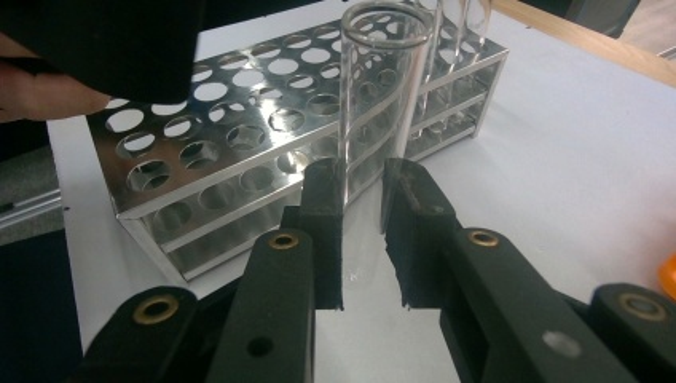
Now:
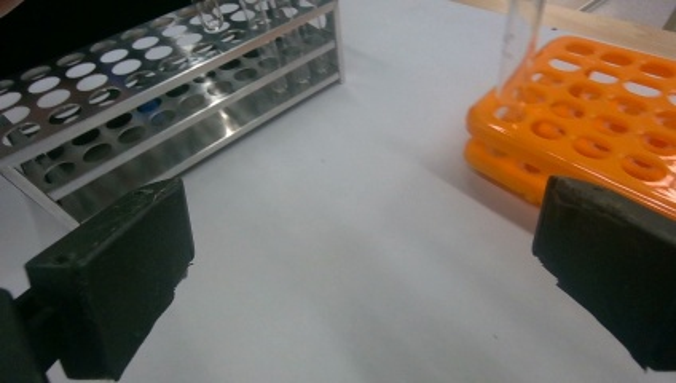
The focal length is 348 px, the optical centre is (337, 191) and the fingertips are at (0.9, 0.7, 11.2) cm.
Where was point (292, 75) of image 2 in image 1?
[429, 126]
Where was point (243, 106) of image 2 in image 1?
[375, 157]
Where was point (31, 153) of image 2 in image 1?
[159, 204]
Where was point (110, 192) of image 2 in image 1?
[215, 246]
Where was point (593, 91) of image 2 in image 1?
out of view
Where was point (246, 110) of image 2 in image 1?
[376, 162]
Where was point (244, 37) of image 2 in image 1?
[395, 81]
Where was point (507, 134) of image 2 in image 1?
out of view
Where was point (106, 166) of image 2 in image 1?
[219, 222]
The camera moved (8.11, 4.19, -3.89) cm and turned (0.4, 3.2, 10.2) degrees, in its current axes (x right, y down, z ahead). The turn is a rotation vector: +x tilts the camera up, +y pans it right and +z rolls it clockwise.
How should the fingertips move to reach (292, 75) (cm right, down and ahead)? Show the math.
Match in image 1: (429, 126)
Lens distortion: small
Without the rotation = (429, 126) rotated by (-0.4, -3.2, -10.2) degrees = (396, 116)
Parallax in x = 396 - 292 = 104 px
Pixels from centre = 396 - 337 = 59 px
Depth = (focal length * move right - pixels from centre * move ahead) / parallax = (348 * 8.11 - 59 * (-3.89)) / 104 = (2822.28 - (-229.51)) / 104 = 3051.79 / 104 = 29.3 cm
Right of the camera = (x - centre x) * depth / focal length = (292 - 337) * 29.3 / 348 = -3.8 cm
Down from the camera = (y - centre y) * depth / focal length = (75 - 191) * 29.3 / 348 = -9.8 cm
Offset = (right, down, depth) - fingertips = (-3.8, -9.8, 29.3) - (0.9, 0.7, 11.2) = (-4.7, -10.5, 18.1) cm
Would the fingertips close on that exact spot? no
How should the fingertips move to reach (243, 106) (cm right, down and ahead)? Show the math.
Match in image 1: (375, 157)
Lens distortion: small
Without the rotation = (375, 157) rotated by (-0.4, -3.2, -10.2) degrees = (349, 155)
Parallax in x = 349 - 243 = 106 px
Pixels from centre = 349 - 337 = 12 px
Depth = (focal length * move right - pixels from centre * move ahead) / parallax = (348 * 8.11 - 12 * (-3.89)) / 106 = (2822.28 - (-46.68)) / 106 = 2868.96 / 106 = 27.1 cm
Right of the camera = (x - centre x) * depth / focal length = (243 - 337) * 27.1 / 348 = -7.3 cm
Down from the camera = (y - centre y) * depth / focal length = (106 - 191) * 27.1 / 348 = -6.6 cm
Offset = (right, down, depth) - fingertips = (-7.3, -6.6, 27.1) - (0.9, 0.7, 11.2) = (-8.2, -7.3, 15.9) cm
Would the fingertips close on that exact spot? no
